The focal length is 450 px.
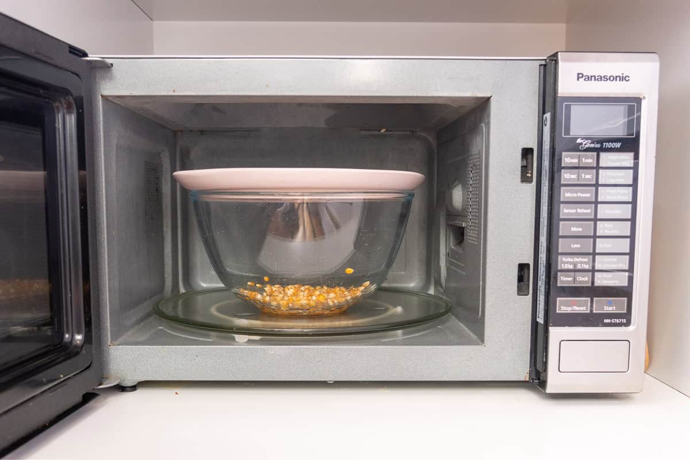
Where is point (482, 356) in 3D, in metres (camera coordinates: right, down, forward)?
(0.16, 0.15, 0.53)

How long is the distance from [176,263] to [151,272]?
10cm

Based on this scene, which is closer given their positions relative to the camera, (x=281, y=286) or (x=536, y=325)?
(x=536, y=325)

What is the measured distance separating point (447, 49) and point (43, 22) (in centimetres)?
70

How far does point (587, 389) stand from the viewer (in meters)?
0.51

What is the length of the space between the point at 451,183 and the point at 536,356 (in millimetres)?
303

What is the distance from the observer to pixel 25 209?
0.48m

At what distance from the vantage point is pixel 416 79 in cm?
52

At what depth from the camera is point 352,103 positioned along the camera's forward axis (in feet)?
2.03

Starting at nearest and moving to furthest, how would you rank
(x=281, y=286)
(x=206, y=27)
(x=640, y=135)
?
(x=640, y=135) < (x=281, y=286) < (x=206, y=27)

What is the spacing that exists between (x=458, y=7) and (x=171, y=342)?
0.77 metres

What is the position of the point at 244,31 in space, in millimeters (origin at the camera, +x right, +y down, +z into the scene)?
(-207, -409, 938)

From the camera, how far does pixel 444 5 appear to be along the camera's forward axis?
860 millimetres

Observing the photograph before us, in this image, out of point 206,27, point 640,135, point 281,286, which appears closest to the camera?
point 640,135

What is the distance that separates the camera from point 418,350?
53 centimetres

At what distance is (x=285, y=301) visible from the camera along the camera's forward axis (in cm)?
63

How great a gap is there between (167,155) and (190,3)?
1.04 feet

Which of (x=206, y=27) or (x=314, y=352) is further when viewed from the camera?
(x=206, y=27)

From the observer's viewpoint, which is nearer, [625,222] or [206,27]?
[625,222]

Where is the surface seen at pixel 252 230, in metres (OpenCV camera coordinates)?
(-0.13, 0.00, 0.63)

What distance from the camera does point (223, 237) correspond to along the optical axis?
2.12 ft

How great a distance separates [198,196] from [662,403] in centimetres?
63

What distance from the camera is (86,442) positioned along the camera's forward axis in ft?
1.43
